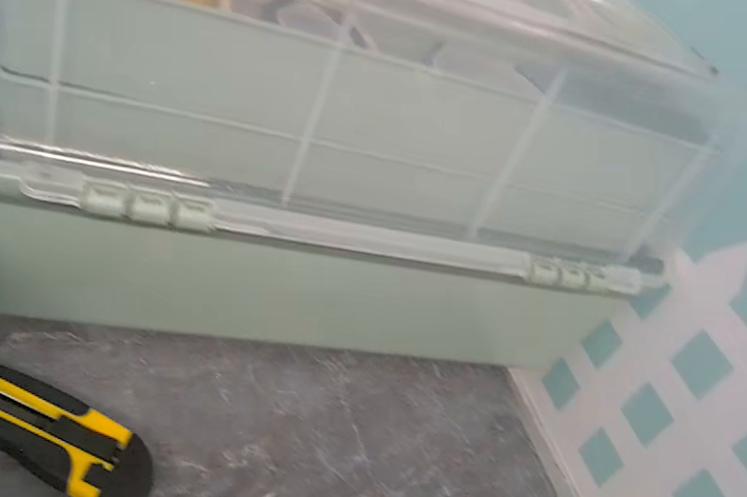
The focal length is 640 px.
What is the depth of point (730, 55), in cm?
38.7
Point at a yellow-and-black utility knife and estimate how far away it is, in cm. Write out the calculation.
Position in the image: (23, 420)
Endpoints: (3, 450), (43, 381)
Size in pixels = sqrt((43 - 3)**2 + (450 - 381)**2) = 80 px
Real size ~ 3.6 cm
Depth = focal length * real size / size in pixels = 640 * 3.6 / 80 = 28.8 cm
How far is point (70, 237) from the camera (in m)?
0.309
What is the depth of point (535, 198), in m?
0.361
